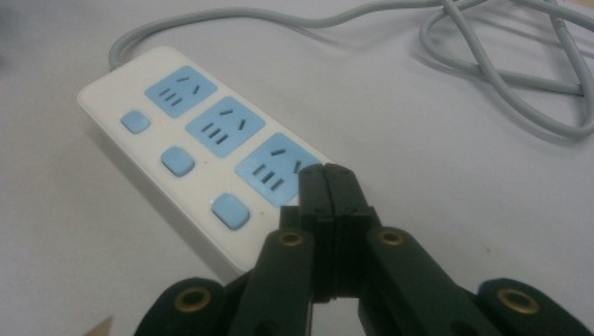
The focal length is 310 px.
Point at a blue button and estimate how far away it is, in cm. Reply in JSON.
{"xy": [230, 209], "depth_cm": 14.4}
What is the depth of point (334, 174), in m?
0.112
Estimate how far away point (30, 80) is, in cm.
23.0
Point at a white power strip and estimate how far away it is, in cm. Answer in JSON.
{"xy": [217, 154], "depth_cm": 16.1}
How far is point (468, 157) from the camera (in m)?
0.195
